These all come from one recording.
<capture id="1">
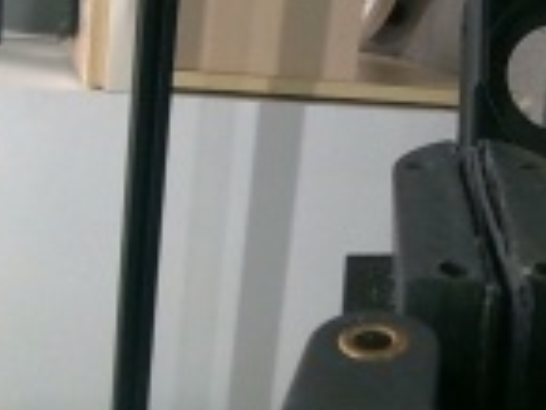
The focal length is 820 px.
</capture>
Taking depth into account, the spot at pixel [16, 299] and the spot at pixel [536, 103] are 89 cm apart.
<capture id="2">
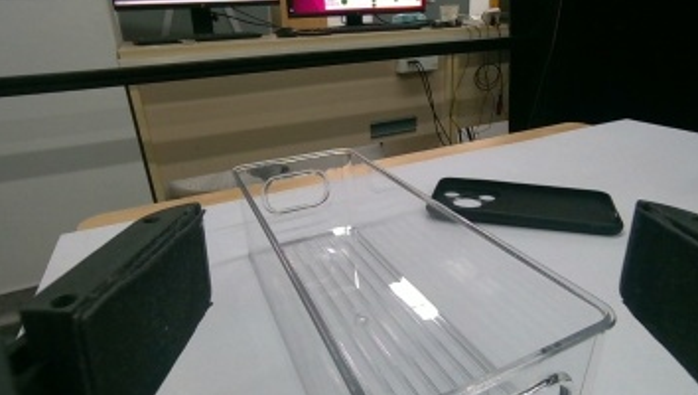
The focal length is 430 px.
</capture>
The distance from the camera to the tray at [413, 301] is 28 cm.
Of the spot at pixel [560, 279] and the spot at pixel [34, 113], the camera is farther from the spot at pixel [34, 113].
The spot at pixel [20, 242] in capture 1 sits 123 cm from the camera.
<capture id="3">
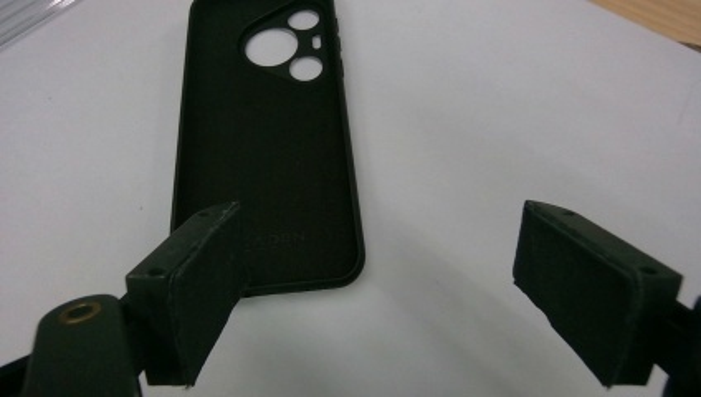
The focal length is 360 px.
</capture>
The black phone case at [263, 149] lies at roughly 17 cm from the camera.
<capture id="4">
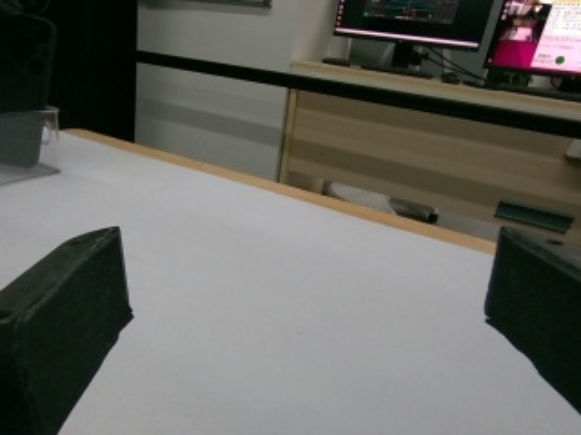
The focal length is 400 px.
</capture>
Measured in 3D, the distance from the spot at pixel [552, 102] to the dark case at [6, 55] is 136 cm.
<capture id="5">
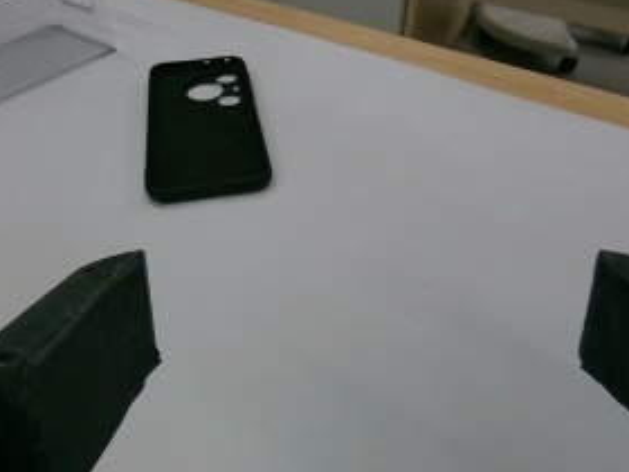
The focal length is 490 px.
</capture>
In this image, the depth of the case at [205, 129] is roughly 35 cm.
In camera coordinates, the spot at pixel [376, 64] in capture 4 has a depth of 207 cm.
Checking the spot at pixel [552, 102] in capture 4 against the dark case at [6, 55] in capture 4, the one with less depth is the dark case at [6, 55] in capture 4.
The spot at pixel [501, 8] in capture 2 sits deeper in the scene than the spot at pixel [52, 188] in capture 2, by 81 cm.
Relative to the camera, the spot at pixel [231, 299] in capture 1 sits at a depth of 135 cm.
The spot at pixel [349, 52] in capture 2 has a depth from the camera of 121 cm.
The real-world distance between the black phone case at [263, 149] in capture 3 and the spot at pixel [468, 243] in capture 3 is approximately 10 cm.
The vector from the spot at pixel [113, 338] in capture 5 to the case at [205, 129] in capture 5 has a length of 29 cm.
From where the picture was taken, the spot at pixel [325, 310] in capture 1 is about 140 cm away.
